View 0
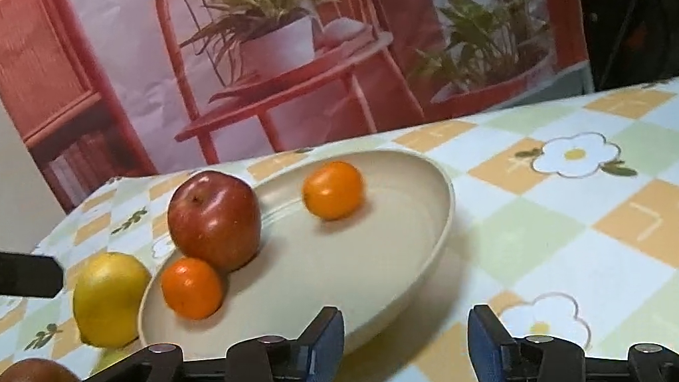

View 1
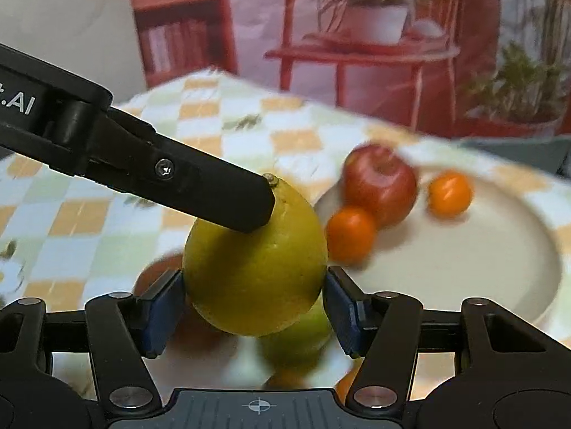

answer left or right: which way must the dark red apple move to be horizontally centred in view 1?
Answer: left
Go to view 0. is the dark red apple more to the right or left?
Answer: left
